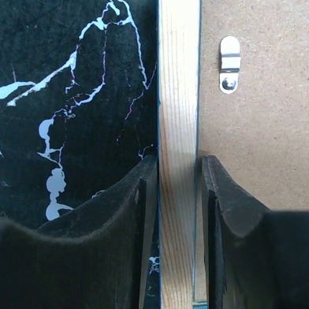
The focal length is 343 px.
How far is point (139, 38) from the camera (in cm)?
14.1
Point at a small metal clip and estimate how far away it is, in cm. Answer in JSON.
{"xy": [229, 75], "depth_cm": 14.6}
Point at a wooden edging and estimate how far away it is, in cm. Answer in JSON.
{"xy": [179, 49], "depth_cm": 13.6}
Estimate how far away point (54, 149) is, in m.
0.151
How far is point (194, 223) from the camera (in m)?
0.157
